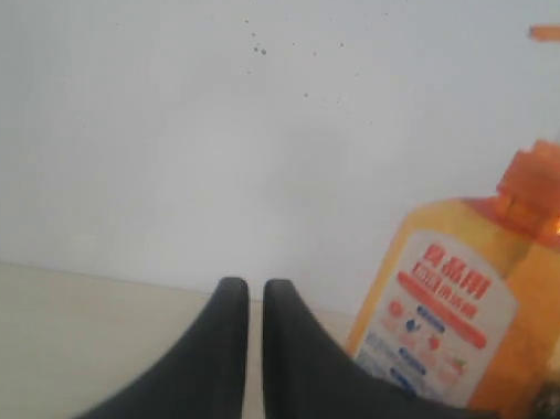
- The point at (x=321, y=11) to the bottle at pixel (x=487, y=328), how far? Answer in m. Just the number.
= 0.468
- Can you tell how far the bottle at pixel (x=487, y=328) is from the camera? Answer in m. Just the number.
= 0.261
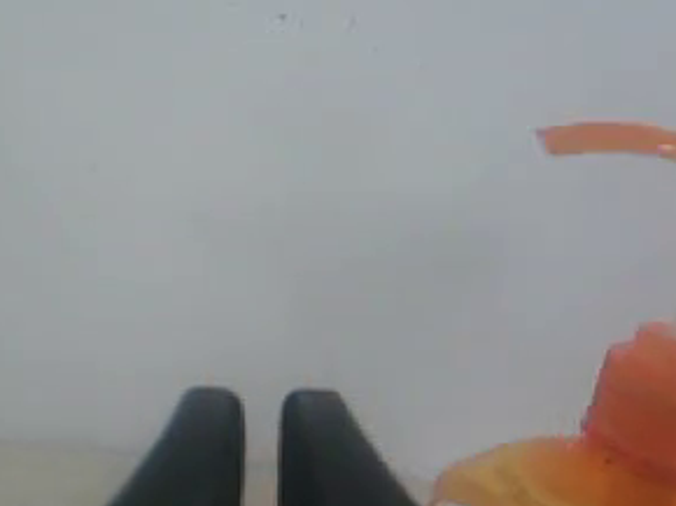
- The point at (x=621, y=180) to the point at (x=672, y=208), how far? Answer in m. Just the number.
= 0.040
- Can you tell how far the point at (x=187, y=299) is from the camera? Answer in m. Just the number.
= 0.713
